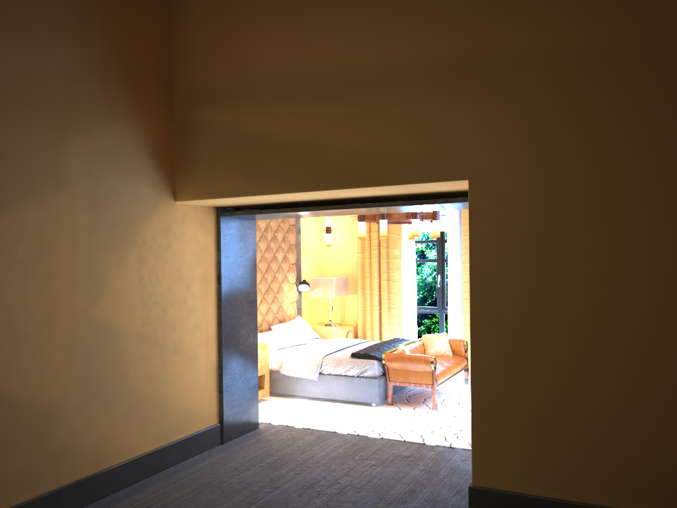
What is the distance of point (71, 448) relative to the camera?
4.00m

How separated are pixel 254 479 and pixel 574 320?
2.65 m

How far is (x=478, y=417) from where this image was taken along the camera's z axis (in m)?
3.83

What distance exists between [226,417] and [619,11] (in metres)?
4.46

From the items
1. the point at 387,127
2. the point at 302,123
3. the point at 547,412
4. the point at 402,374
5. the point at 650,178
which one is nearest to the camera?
the point at 650,178

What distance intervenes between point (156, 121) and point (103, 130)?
0.56 metres

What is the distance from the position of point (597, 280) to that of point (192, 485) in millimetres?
3223

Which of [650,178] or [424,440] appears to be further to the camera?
[424,440]

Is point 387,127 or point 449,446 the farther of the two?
point 449,446

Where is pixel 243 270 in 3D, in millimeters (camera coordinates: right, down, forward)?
(-929, 38, 5737)

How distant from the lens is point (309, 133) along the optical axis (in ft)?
14.3

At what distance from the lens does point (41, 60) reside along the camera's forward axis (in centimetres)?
382

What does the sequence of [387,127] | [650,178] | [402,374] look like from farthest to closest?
[402,374]
[387,127]
[650,178]

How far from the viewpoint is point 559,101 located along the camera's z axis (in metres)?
3.58

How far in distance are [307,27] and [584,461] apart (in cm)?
351

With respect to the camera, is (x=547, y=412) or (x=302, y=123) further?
(x=302, y=123)

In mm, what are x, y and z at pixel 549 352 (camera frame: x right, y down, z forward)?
(1303, 531, 3628)

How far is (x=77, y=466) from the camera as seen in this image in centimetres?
404

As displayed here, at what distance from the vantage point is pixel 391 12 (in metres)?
4.06

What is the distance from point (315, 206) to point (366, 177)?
0.91 m

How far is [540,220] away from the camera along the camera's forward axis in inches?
143

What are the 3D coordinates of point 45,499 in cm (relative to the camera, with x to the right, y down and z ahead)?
(-190, 151, 380)

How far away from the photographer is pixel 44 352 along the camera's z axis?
3826 millimetres
